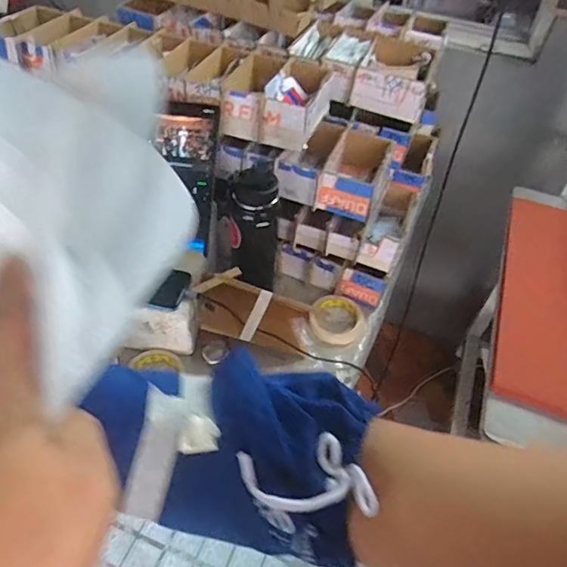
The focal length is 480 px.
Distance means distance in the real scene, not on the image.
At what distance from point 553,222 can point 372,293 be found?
0.420 metres

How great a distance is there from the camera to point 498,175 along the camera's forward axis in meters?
1.400

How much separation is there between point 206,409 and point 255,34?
907 millimetres

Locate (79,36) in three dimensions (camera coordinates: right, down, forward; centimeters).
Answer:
(-38.9, -47.2, 91.9)

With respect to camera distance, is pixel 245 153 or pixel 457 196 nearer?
pixel 245 153

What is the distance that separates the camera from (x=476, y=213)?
1552 mm

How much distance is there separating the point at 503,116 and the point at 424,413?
37.40 inches

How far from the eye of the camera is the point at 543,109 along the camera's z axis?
3.719 ft

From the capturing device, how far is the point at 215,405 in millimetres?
275

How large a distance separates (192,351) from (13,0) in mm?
1338

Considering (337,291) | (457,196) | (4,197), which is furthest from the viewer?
(457,196)

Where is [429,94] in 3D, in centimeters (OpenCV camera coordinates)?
(31.3, -40.4, 102.9)

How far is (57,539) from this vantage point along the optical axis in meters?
0.144

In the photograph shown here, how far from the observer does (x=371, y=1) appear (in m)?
1.149

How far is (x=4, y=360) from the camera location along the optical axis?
178 millimetres

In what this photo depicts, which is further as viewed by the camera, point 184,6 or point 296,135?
point 184,6

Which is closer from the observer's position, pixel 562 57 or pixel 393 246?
pixel 393 246

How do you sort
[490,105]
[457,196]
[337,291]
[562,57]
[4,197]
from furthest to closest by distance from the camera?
[457,196] → [490,105] → [562,57] → [337,291] → [4,197]

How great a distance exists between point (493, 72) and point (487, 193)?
1.177 ft

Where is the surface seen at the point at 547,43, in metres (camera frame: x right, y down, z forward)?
(0.582, -0.529, 1.059)

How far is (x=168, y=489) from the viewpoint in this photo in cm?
25.8

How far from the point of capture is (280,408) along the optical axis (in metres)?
0.263

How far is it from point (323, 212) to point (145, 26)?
0.528m
